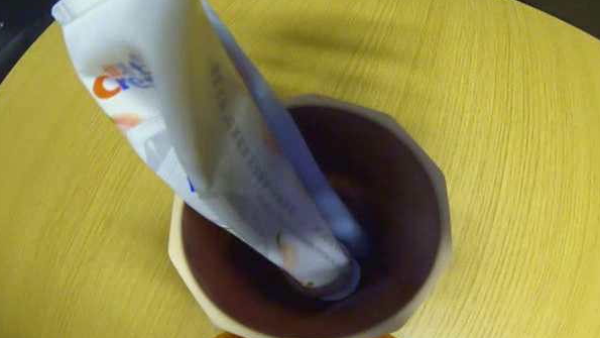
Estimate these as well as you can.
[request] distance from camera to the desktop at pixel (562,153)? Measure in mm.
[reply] 182 mm
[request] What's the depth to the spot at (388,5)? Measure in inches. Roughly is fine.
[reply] 10 in
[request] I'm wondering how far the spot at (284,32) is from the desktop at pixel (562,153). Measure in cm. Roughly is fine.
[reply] 24 cm
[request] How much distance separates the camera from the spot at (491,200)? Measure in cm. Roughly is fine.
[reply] 18 cm
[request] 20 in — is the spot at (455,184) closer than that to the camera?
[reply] yes
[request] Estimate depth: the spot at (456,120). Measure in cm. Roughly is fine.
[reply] 20 cm
